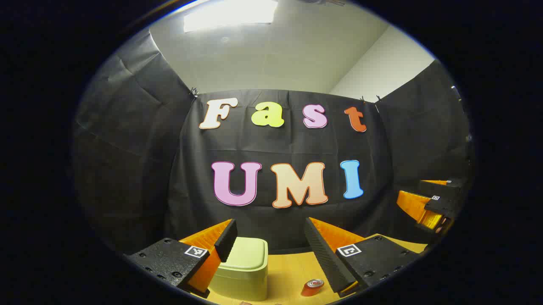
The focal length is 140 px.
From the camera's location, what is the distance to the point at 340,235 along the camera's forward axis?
3.53 inches

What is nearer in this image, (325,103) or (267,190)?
(267,190)

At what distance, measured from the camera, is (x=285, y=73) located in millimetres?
1669

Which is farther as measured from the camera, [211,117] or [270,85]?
[270,85]

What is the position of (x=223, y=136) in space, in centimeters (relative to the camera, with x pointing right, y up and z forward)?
(-30.8, 13.3, 81.1)

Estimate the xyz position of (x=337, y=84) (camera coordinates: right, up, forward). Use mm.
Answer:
(1114, 1344, 1779)

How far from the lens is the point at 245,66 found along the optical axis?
1.501m

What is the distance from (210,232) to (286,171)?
670 millimetres

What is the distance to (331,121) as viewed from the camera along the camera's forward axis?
2.825 ft

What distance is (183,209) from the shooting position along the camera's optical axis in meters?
0.661

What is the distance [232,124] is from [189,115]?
1.276 ft

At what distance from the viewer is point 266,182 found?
72.8 centimetres

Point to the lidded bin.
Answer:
[242,271]

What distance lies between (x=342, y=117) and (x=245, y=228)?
1.072 meters

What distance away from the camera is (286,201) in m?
0.698

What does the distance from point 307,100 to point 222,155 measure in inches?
30.04

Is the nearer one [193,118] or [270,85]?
[193,118]

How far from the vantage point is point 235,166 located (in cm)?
75.0
